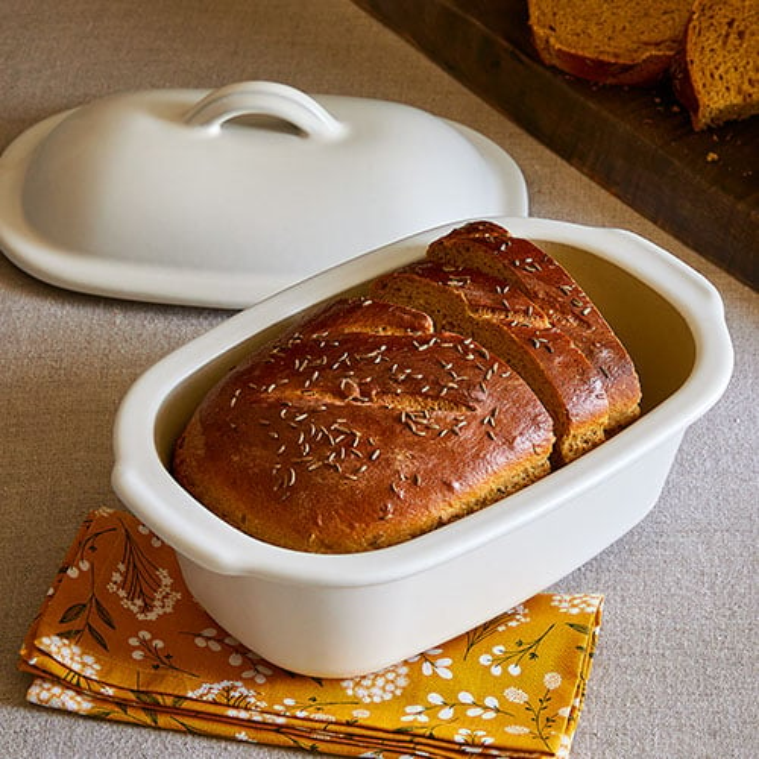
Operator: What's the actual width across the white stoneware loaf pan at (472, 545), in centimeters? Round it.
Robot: 17 centimeters.
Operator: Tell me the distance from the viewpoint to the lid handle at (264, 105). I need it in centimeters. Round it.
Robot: 121 centimeters.
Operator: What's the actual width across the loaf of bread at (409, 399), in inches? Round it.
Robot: 4 inches.
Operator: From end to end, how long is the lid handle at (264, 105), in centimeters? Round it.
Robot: 9 centimeters.
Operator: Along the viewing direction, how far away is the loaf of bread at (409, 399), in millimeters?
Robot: 950 millimeters.
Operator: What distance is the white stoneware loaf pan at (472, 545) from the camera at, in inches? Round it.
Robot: 35 inches.
